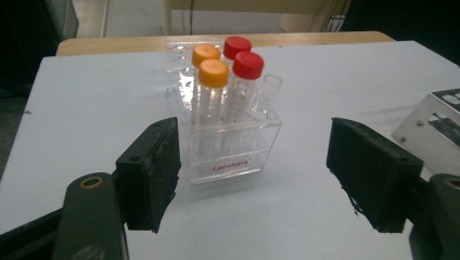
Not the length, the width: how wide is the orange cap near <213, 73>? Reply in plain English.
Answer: Maybe 0.8 inches.
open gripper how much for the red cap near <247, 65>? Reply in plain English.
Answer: Best guess: 0.7 inches.
